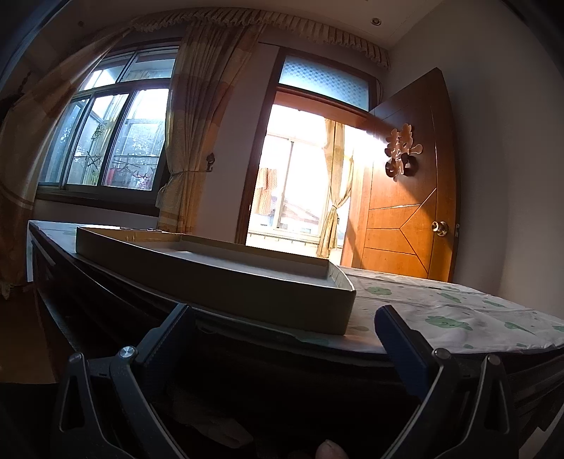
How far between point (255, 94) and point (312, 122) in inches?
53.50

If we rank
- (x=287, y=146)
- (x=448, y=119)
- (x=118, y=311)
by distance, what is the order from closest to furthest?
(x=118, y=311) < (x=448, y=119) < (x=287, y=146)

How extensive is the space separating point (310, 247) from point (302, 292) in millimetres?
2161

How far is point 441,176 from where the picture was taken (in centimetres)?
65.6

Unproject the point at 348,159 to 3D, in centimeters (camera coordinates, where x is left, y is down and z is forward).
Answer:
(-70.4, -93.8, 221.1)

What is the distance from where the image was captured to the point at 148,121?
0.945 m

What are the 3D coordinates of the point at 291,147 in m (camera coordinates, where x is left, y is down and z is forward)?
(-0.067, -1.020, 2.138)

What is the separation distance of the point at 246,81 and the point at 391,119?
84.0 centimetres

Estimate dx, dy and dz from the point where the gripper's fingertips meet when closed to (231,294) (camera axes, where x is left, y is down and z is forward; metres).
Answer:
(0.027, -0.012, -0.028)

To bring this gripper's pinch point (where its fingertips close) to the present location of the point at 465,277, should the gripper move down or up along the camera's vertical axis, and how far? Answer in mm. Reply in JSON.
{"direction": "down", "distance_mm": 76}

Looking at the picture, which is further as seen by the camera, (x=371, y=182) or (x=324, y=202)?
(x=324, y=202)

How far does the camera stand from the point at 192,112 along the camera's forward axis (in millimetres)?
856

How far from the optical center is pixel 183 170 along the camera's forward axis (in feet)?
2.867

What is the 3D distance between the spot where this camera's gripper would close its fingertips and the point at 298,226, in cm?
210.5

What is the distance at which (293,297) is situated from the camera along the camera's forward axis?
97 mm

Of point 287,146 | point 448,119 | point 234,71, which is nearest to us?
point 448,119

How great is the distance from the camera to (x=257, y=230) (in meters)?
2.119

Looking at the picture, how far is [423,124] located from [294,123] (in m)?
1.653

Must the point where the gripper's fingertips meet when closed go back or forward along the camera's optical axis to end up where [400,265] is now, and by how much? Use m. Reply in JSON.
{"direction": "forward", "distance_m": 0.723}

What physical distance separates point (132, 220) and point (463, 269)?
1419 millimetres

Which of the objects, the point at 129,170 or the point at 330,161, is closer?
the point at 129,170

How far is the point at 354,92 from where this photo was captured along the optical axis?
1133mm

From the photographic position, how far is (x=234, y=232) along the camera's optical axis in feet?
3.318

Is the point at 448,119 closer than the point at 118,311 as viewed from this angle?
No

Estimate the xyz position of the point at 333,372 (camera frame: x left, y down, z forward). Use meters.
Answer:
(-0.019, 0.050, 0.073)

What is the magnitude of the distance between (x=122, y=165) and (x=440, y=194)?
1.587 meters

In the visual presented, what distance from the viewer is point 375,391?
0.219 ft
